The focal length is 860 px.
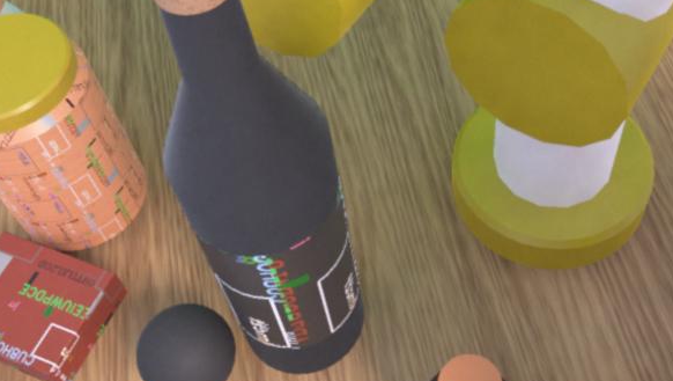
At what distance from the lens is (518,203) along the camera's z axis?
0.532 metres

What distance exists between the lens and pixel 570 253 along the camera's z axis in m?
0.521

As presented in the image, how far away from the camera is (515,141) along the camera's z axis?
49.5 cm

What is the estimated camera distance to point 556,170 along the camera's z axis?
495 mm

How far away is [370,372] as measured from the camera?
1.710 feet

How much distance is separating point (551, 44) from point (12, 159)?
30.4 centimetres

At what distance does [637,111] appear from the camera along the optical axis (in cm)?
60.2

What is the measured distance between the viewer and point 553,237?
20.33 inches

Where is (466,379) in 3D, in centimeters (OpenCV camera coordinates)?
(6.1, 8.8, 40.2)

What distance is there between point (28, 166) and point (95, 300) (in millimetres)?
93

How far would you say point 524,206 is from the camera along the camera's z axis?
53.0cm

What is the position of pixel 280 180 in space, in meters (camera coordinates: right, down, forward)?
(-0.024, -0.004, 0.365)

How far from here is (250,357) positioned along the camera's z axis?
1.757ft

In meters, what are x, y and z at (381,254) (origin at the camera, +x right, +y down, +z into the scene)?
(0.029, 0.042, 0.564)
